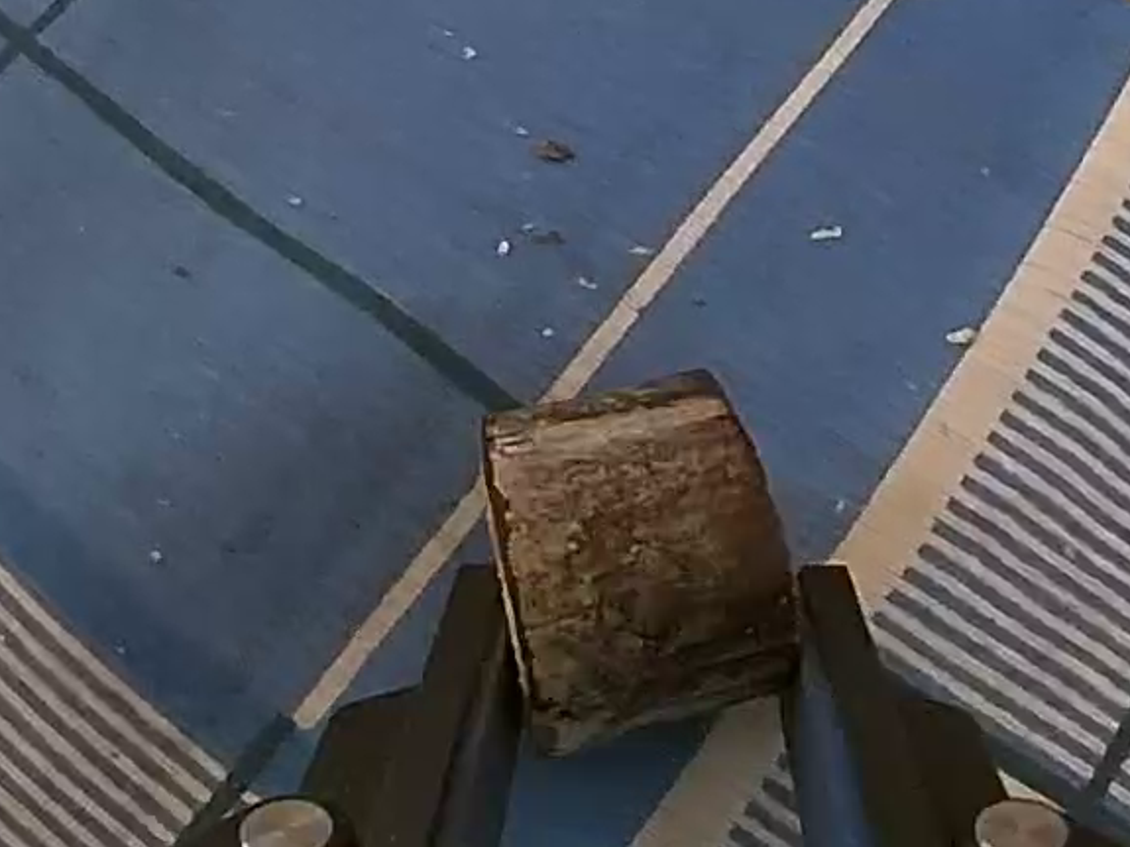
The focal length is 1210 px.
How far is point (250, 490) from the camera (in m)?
0.131
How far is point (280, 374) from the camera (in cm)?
13.8
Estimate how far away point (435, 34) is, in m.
0.159
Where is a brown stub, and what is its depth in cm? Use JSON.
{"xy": [637, 559], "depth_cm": 10.6}
